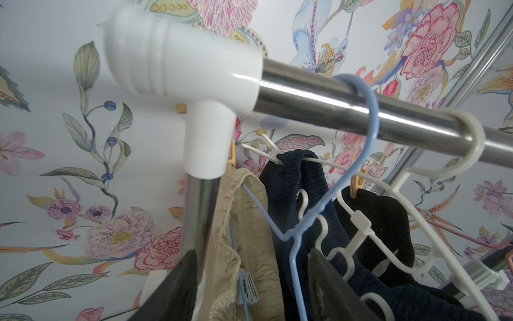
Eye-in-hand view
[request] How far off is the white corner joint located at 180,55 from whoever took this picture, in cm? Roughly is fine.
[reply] 6 cm
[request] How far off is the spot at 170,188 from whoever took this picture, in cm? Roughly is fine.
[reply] 33 cm
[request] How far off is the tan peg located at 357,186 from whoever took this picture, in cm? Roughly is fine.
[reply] 36 cm
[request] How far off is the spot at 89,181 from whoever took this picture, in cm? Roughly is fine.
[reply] 26 cm
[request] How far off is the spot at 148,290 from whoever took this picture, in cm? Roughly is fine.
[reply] 14 cm
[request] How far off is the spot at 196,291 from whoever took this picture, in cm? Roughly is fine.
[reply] 10 cm
